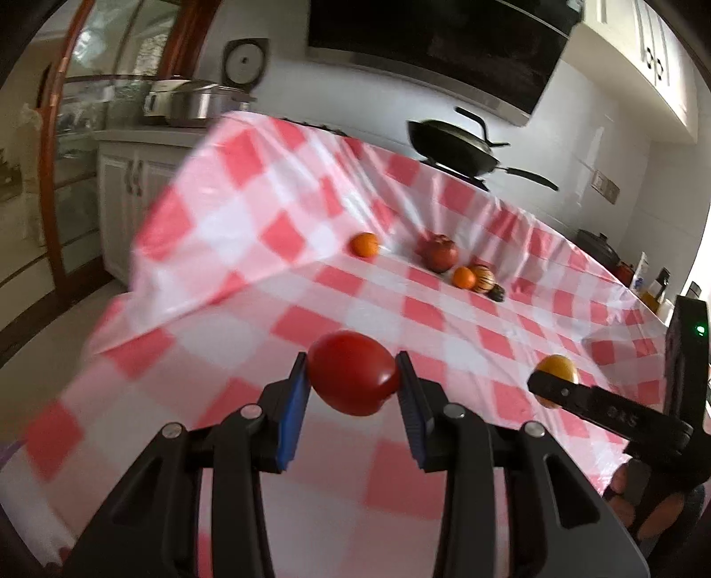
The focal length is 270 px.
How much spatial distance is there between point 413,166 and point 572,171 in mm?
929

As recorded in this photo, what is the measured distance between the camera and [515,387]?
0.869ft

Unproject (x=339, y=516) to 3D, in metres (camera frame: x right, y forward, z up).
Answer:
(-0.009, 0.119, -0.130)

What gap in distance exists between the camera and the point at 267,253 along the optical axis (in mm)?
293

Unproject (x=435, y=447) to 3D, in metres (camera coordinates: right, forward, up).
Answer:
(0.023, 0.067, -0.044)

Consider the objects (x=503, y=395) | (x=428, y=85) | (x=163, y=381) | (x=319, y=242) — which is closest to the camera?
(x=163, y=381)

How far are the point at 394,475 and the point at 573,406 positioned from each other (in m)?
0.131

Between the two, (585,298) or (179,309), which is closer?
(179,309)

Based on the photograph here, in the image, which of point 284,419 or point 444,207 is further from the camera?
point 444,207

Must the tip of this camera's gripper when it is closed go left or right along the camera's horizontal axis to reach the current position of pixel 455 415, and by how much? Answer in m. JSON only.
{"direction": "right", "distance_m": 0.031}

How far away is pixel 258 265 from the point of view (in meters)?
0.281

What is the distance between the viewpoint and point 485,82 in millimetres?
681

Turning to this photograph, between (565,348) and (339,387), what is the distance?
1.674 feet

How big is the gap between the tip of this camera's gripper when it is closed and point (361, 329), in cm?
14.6

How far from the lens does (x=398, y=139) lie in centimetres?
95.8

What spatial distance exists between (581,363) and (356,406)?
0.512 metres

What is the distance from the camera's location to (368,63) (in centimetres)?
78.1

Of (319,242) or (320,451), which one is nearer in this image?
(320,451)

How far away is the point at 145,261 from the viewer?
169 millimetres

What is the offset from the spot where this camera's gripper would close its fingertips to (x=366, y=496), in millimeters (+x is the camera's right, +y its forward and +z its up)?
(8, 4, -92)

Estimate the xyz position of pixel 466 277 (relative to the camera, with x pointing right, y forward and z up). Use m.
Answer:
(0.192, 0.442, 0.025)

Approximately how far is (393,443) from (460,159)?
72.3cm

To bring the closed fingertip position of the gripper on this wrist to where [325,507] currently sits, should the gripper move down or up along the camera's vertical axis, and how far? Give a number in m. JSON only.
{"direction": "down", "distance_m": 0.091}

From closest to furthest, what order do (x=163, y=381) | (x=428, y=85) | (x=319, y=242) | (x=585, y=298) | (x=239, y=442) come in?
1. (x=239, y=442)
2. (x=163, y=381)
3. (x=319, y=242)
4. (x=585, y=298)
5. (x=428, y=85)

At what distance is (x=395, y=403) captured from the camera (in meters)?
0.208

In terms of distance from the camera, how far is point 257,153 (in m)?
0.249

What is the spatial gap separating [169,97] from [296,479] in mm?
1197
